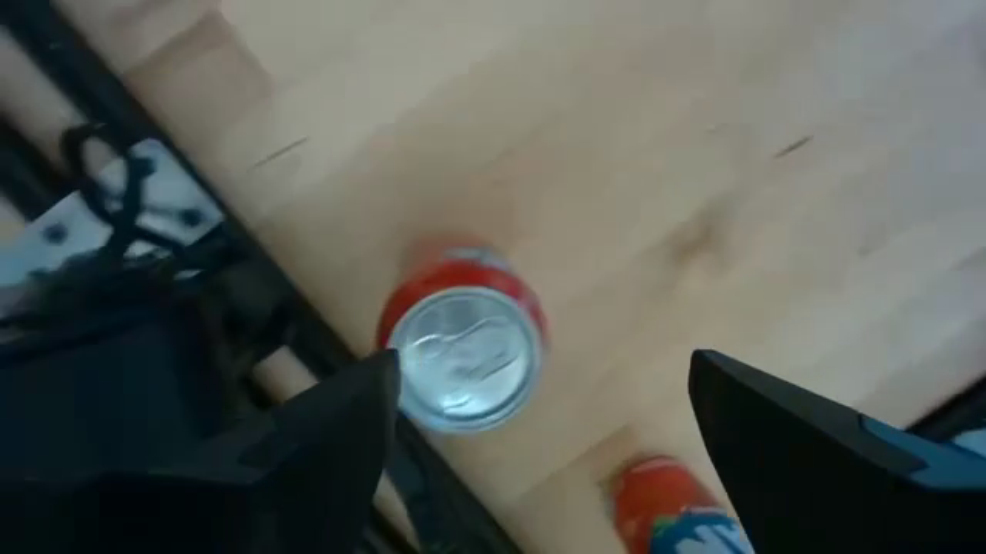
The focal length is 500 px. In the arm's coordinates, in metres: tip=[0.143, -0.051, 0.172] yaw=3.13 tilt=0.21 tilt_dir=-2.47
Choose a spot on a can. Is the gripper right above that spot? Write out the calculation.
Can: at (459, 325)
Spot straight below the gripper: (493, 291)
Gap right in the image ≈ -0.012 m
Gap up in the image ≈ -0.012 m
Image right, in the arm's axes = (cos(yaw), sin(yaw)) = (cos(3.13), sin(3.13)) = (-1.000, 0.012)
Image up, in the arm's axes = (-sin(yaw), cos(yaw)) = (-0.012, -1.000)
Move = gap right * image right + gap up * image up = -0.012 * (-1.000, 0.012) + (-0.012) * (-0.012, -1.000) = (0.012, 0.012) m
Target = tip + move = (0.143, -0.051) + (0.012, 0.012) = (0.155, -0.039) m
Length of the move = sqrt(0.012^2 + 0.012^2) = 0.017 m
Lined up (within 0.02 m)? 0.017 < 0.02, so yes
